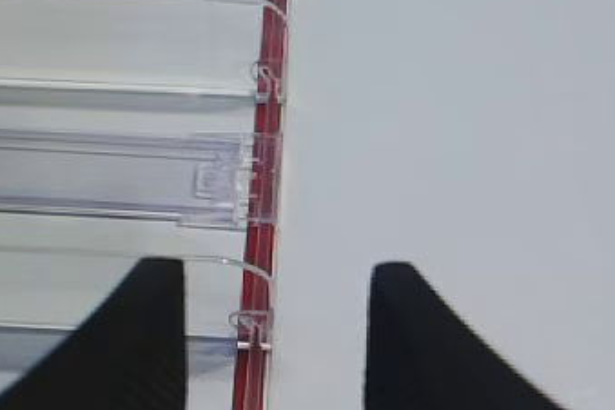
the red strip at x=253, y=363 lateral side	left
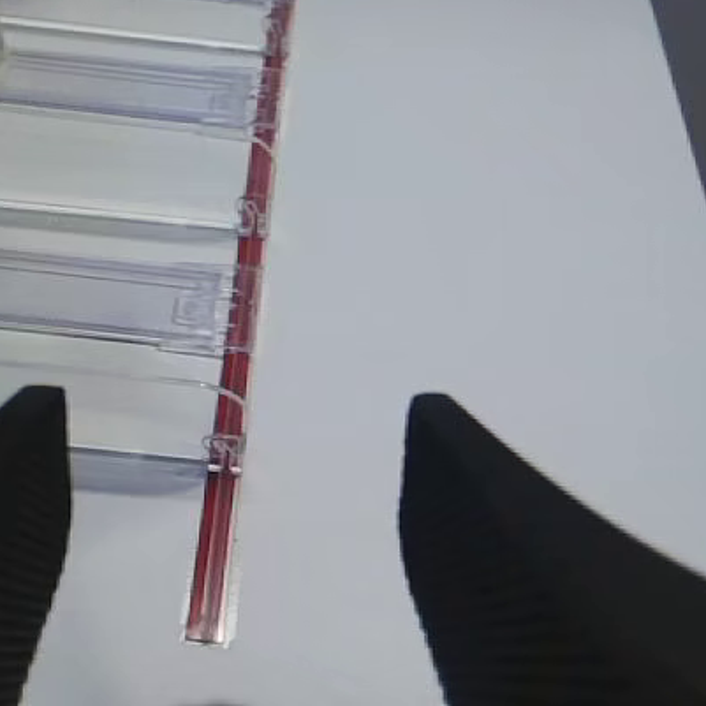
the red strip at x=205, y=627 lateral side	left
